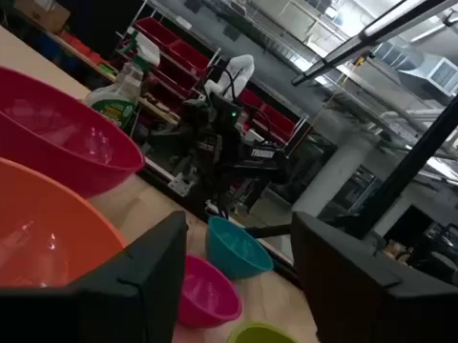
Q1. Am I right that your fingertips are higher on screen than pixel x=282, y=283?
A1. Yes

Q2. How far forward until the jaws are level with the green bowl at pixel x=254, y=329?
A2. About 163 millimetres

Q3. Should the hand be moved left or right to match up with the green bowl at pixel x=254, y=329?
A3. Right

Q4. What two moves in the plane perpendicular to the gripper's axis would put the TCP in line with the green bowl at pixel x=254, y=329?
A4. Right 30 millimetres and down 219 millimetres

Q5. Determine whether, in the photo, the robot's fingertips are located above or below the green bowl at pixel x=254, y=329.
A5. Above

